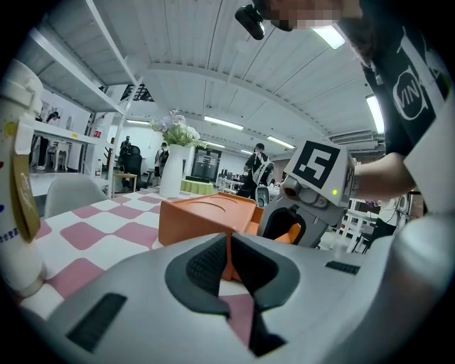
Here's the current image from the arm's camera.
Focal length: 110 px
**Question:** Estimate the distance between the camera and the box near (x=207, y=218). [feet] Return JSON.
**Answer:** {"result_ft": 0.4}

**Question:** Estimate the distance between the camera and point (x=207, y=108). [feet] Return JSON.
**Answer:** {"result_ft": 9.8}

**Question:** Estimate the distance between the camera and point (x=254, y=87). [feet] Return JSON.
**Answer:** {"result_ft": 5.8}

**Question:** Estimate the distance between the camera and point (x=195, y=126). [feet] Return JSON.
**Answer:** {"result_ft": 13.1}

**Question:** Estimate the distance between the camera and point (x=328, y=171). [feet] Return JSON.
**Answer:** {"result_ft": 0.3}

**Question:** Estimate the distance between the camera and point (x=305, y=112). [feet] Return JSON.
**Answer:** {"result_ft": 7.0}

